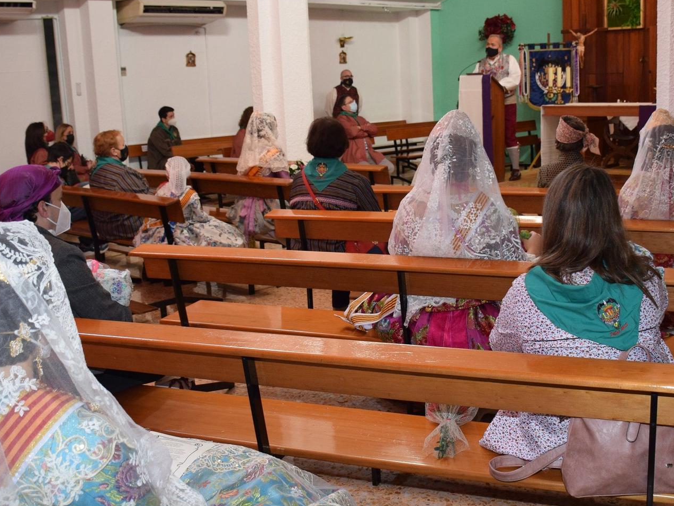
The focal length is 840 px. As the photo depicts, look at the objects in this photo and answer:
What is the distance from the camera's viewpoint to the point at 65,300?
1519 millimetres

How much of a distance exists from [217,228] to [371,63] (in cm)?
804

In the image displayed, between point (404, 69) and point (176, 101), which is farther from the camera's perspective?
point (404, 69)

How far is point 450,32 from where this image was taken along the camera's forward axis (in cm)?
1311

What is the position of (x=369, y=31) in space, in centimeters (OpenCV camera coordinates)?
(51, -337, 1282)

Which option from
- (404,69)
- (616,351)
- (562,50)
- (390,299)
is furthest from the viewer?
(404,69)

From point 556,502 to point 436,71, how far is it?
447 inches

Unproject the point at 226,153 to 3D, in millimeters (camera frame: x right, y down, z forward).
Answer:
(-1339, -1216, 10391)

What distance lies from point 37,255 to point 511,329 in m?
1.32

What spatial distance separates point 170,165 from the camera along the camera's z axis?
5.18 meters

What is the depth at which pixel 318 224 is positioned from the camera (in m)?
4.39

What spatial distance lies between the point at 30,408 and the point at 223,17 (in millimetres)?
10330

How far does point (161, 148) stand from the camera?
31.2 ft

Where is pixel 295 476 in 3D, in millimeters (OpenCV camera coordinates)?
(-88, 477, 1799)

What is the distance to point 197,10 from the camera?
10.3 m

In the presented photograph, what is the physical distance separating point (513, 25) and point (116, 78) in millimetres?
5723

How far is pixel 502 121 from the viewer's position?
956cm

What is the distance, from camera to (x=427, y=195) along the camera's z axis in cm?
324

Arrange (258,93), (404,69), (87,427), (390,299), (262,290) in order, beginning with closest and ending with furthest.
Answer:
(87,427)
(390,299)
(262,290)
(258,93)
(404,69)

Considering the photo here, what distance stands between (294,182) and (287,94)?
6.79ft

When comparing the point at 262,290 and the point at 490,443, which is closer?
the point at 490,443

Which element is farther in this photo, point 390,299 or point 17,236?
point 390,299

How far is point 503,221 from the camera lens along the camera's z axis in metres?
3.17
